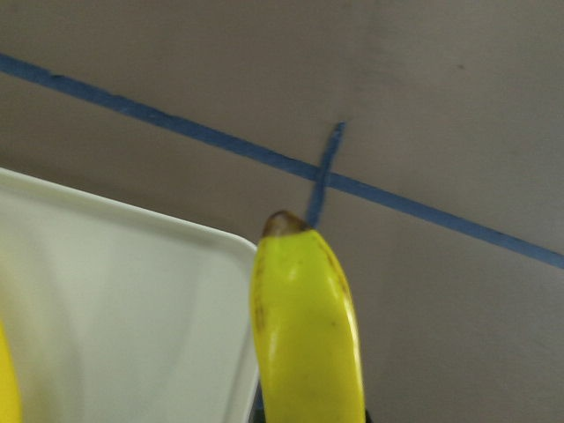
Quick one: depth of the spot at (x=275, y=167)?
24.2 centimetres.
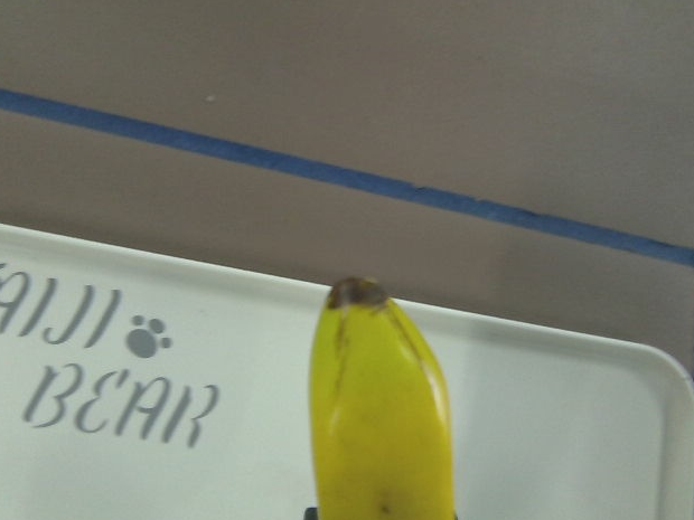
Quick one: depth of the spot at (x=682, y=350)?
27.3 centimetres.
